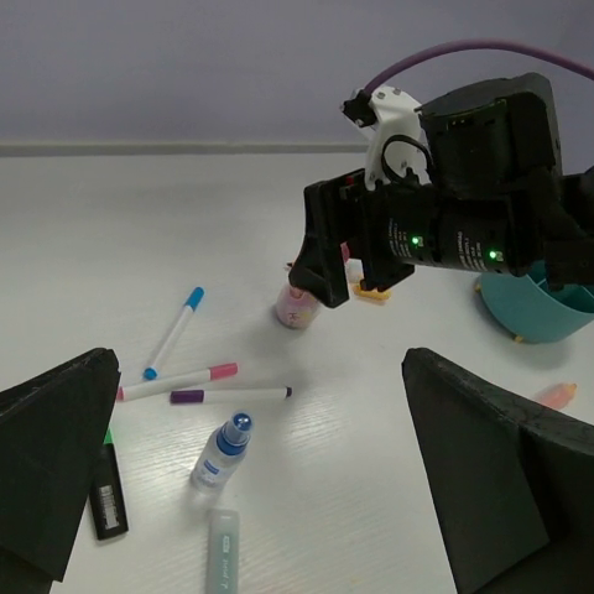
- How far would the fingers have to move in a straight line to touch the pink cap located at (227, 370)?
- 34.6 centimeters.
